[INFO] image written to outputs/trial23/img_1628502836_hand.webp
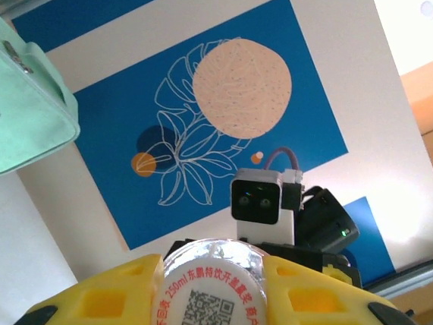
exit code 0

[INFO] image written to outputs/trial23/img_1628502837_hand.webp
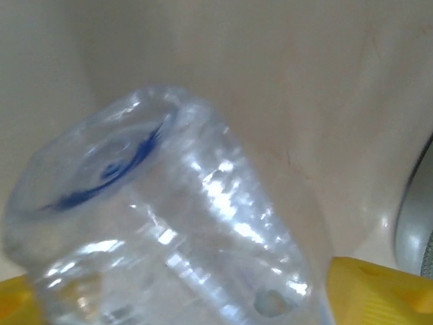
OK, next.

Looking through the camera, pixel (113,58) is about 73 millimetres away.
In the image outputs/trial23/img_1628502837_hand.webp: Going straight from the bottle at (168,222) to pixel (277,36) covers 67 millimetres.
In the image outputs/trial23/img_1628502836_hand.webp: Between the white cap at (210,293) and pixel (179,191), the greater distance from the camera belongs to pixel (179,191).
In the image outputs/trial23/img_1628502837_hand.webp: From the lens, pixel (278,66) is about 91 millimetres away.
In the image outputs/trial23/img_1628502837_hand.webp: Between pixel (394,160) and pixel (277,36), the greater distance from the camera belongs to pixel (394,160).
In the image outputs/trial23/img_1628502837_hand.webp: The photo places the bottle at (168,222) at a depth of 100 millimetres.
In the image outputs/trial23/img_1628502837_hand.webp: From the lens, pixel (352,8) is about 90 millimetres away.
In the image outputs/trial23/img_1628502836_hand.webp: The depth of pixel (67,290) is 70 millimetres.
